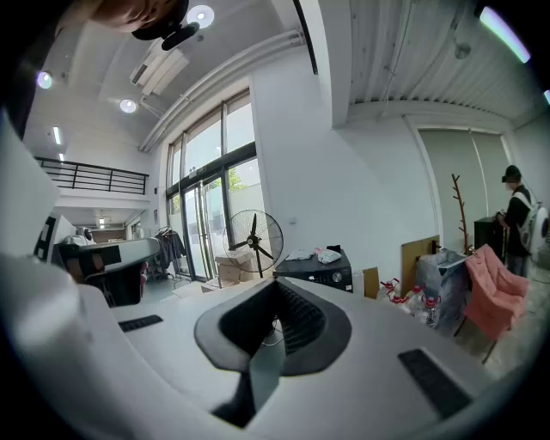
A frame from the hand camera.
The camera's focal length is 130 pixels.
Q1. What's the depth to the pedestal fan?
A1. About 1.90 meters.

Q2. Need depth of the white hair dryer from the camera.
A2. White hair dryer not visible.

